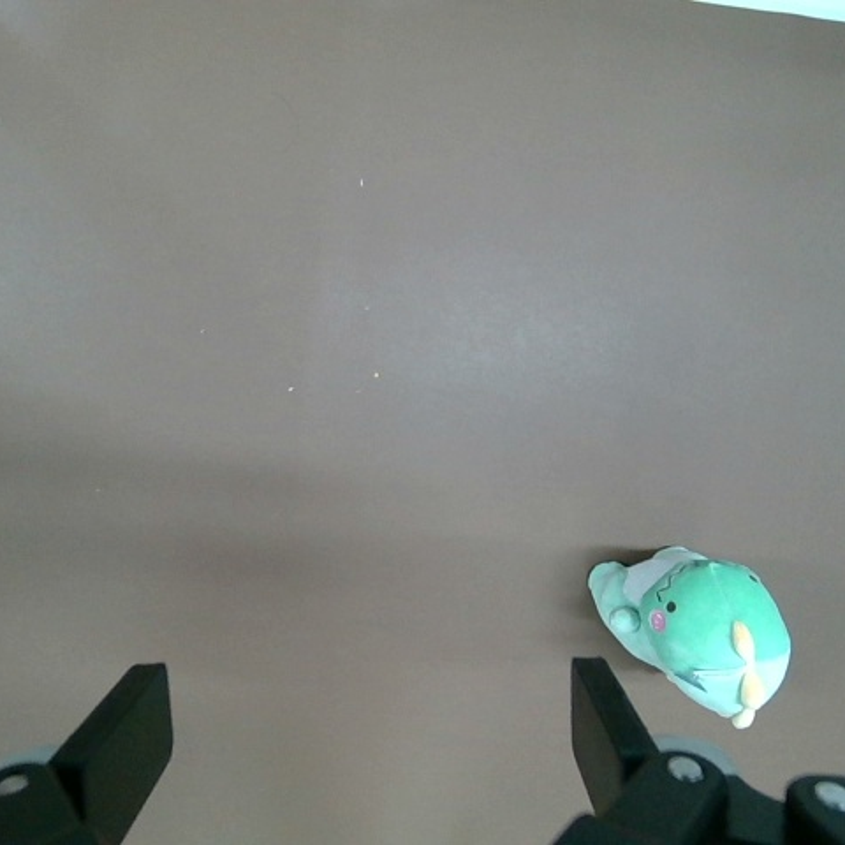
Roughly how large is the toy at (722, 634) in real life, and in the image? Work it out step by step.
Real span ≈ 14.8 cm
Opposite edges: (632, 567), (783, 680)
Span in pixels = sqrt((783 - 632)^2 + (680 - 567)^2) = 189 px
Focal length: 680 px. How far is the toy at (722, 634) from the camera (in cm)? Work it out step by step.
Depth = focal length * real span / span in pixels = 680 * 14.8 / 189 = 53.2 cm
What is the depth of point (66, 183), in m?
0.62
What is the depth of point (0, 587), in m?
0.64
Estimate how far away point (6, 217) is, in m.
0.62
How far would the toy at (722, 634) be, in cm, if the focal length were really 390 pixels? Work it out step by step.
Depth = focal length * real span / span in pixels = 390 * 14.8 / 189 = 30.5 cm
